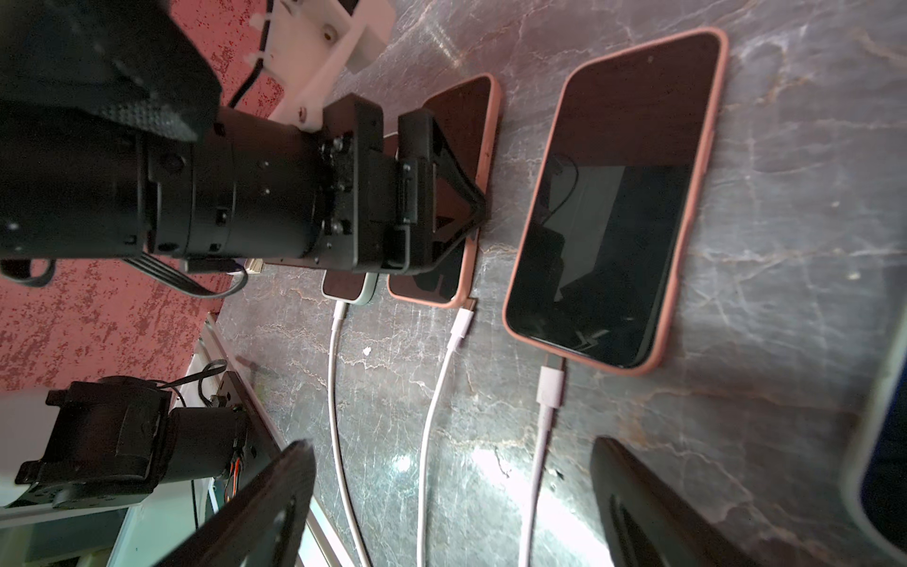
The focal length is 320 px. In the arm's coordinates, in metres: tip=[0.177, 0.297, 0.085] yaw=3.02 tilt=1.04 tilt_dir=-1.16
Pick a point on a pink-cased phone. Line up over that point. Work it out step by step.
Pink-cased phone: pixel (706, 134)
Where the gripper would land: (556, 444)
Offset right in the picture ≈ 0.085 m
Offset up in the picture ≈ 0.116 m
Picture right, in the arm's axes = (cos(yaw), sin(yaw)) = (cos(3.02), sin(3.02)) = (-0.993, 0.121)
Picture up, in the arm's axes = (-sin(yaw), cos(yaw)) = (-0.121, -0.993)
Move = offset right × picture right + offset up × picture up = 0.085 × (-0.993, 0.121) + 0.116 × (-0.121, -0.993) = (-0.098, -0.105) m
Goal = tip + move = (0.177, 0.297) + (-0.098, -0.105) = (0.079, 0.192) m
Distance to move = √((-0.098)² + (-0.105)²) = 0.144 m
Already lined up (within 0.02 m)? 0.144 ≥ 0.02, so no
